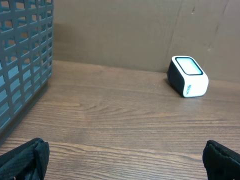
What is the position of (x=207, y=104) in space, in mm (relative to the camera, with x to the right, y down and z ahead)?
(254, 43, 461)

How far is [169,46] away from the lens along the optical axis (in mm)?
578

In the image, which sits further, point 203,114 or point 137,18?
point 137,18

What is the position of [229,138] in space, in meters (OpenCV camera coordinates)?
(0.243, 0.107, 0.351)

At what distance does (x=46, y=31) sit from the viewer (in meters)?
0.34

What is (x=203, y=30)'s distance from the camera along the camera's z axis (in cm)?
54.3

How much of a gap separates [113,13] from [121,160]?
45.6cm

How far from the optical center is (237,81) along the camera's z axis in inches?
24.62

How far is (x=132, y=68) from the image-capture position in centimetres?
62.9

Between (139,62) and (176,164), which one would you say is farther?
(139,62)

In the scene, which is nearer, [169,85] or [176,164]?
[176,164]

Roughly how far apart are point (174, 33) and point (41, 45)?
16.66 inches

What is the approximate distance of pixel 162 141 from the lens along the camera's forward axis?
322 mm

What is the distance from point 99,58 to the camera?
0.62 m

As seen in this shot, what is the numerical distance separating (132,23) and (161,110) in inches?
12.41

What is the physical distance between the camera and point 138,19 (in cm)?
54.1

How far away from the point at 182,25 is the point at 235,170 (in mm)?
558
